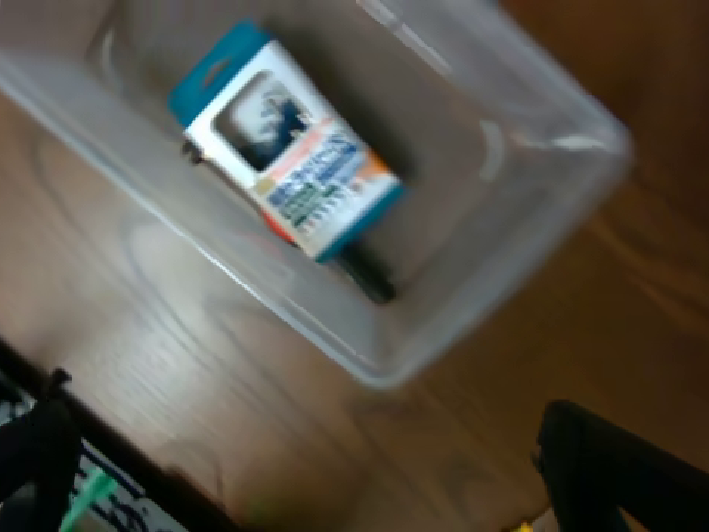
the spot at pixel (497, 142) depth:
13.4 inches.
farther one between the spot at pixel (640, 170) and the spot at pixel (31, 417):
The spot at pixel (640, 170).
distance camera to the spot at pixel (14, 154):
13.6 inches.
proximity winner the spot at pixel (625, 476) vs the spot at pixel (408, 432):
The spot at pixel (625, 476).
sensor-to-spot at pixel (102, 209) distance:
14.0 inches.
